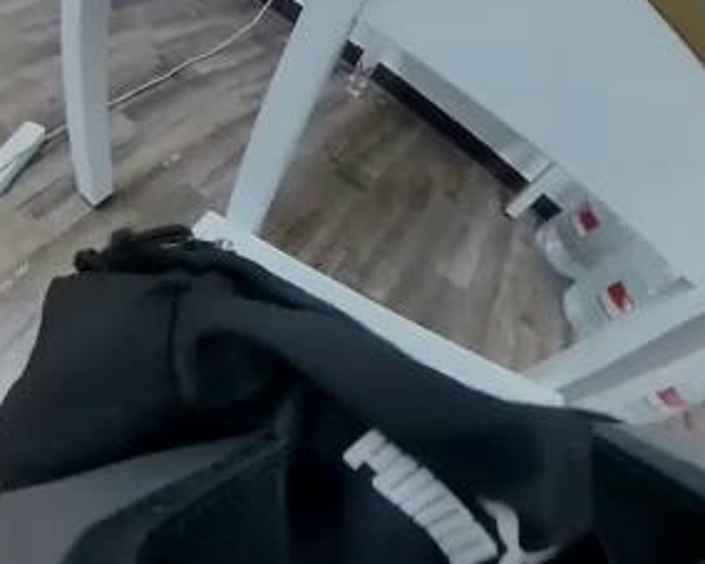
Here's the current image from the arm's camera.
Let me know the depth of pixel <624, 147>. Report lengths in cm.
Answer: Pixel <624, 147> has a depth from the camera of 17.0 cm.
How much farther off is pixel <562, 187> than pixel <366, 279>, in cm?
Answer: Relative to pixel <366, 279>, pixel <562, 187> is further back by 37.2 cm.
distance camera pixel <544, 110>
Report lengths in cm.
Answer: Seen from the camera, pixel <544, 110> lies at a depth of 17.5 cm.
